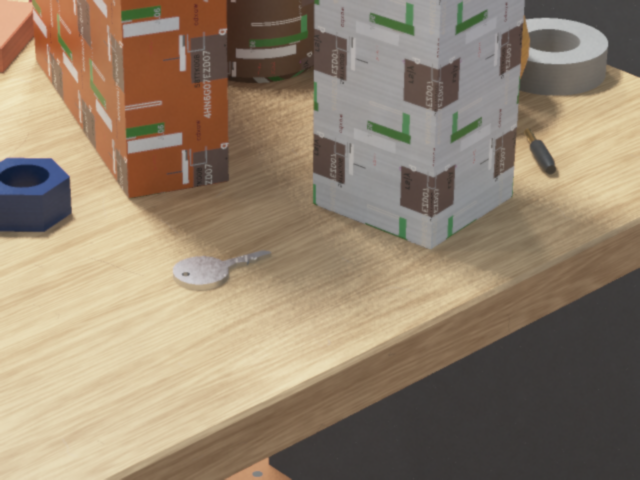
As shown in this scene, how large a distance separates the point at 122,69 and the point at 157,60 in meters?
0.017

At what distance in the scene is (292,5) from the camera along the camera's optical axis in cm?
113.8

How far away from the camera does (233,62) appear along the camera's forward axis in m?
1.149

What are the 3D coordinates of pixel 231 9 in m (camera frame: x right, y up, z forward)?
(-0.048, 0.124, 1.134)

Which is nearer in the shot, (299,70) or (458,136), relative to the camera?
(458,136)

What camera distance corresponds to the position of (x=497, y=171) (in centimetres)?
102.6

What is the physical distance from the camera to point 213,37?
3.335 feet

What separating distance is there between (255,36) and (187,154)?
12.4 centimetres

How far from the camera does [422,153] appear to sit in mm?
979

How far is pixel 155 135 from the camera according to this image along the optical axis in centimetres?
103.0

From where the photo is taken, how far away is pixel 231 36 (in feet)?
3.747

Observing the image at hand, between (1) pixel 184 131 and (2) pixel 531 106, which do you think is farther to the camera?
(2) pixel 531 106

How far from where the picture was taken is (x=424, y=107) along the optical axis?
967 mm

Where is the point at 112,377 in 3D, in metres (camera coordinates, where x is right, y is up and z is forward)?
(-0.089, -0.059, 0.901)

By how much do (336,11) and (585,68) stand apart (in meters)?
0.218

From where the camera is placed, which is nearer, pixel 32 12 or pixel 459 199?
pixel 459 199

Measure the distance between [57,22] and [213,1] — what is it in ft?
0.463

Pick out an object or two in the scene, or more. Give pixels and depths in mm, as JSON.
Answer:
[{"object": "nut", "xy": [33, 194], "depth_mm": 1002}]
